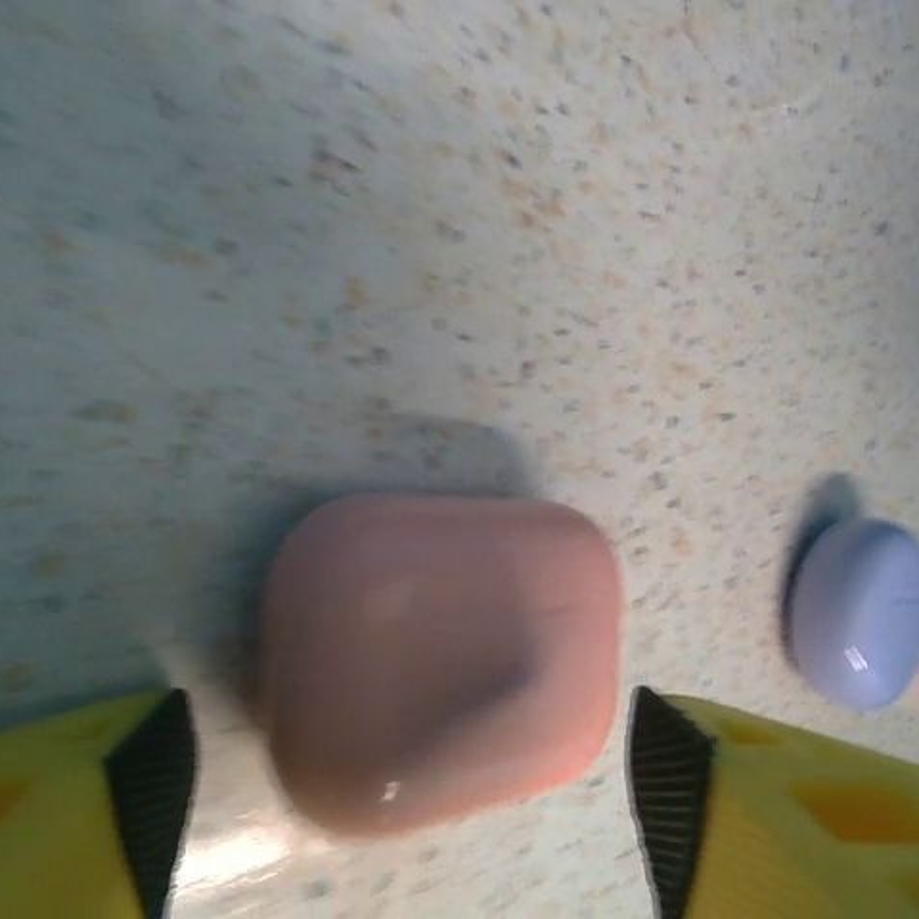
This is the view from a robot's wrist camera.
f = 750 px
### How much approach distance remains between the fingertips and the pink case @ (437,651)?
0.6 centimeters along the approach axis.

